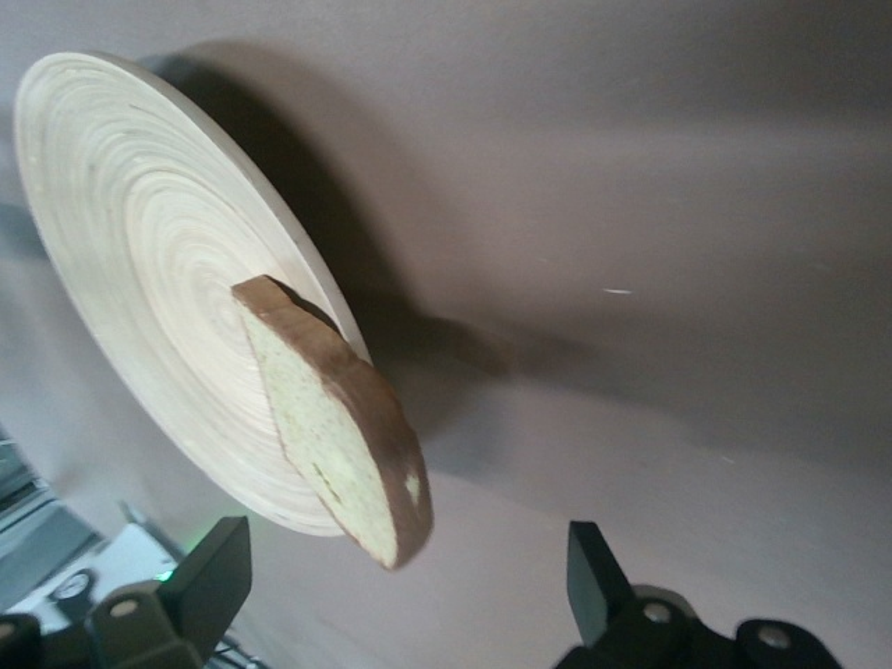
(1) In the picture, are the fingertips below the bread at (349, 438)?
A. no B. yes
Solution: B
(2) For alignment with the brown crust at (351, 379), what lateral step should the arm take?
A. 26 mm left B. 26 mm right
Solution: A
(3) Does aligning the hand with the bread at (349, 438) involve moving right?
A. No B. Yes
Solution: A
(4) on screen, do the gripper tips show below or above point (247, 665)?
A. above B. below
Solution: A
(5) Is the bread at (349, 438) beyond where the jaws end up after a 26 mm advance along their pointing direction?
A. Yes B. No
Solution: A
